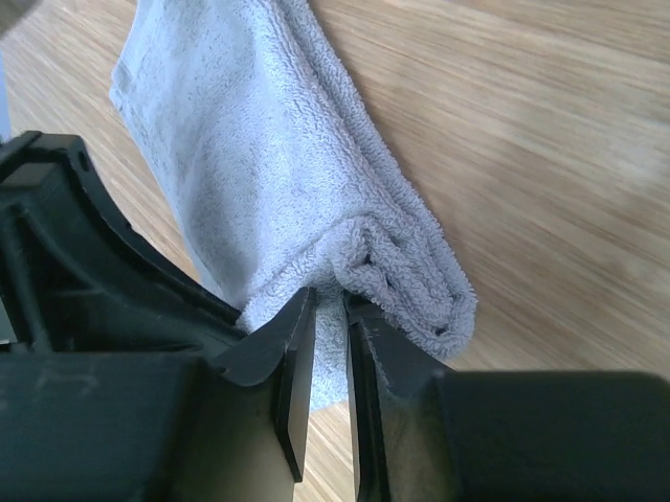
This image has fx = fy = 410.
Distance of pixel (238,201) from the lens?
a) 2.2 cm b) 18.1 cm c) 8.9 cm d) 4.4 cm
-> b
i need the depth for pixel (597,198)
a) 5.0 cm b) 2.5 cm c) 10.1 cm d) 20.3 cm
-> c
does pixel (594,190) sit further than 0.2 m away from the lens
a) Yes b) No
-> b
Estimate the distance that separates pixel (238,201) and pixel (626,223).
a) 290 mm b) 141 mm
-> b
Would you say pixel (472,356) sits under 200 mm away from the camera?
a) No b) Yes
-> b
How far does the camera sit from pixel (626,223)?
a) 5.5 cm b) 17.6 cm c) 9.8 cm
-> c
